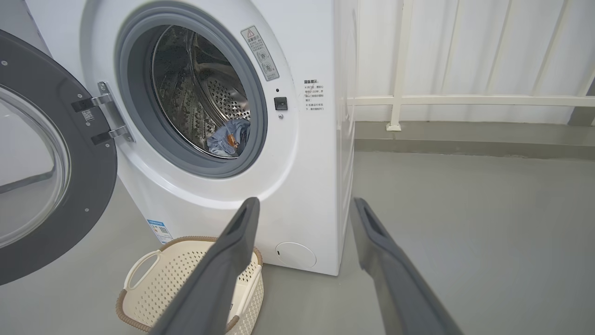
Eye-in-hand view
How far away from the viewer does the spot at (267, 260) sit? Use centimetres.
~59.1 cm
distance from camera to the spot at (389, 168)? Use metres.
~0.940 m
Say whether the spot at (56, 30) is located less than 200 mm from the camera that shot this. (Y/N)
N
